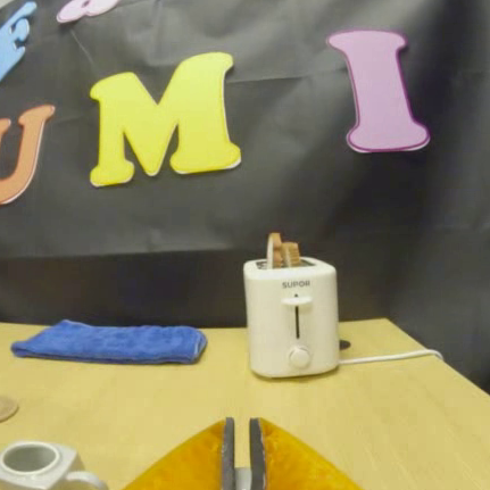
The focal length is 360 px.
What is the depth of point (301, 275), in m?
0.459
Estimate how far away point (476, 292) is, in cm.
59.9
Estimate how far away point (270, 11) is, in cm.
65.7
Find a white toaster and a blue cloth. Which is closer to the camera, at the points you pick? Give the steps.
White toaster: pixel (292, 313), depth: about 46.1 cm
Blue cloth: pixel (69, 341), depth: about 60.1 cm
Comparison: 46.1 < 60.1
Closer to the camera: white toaster
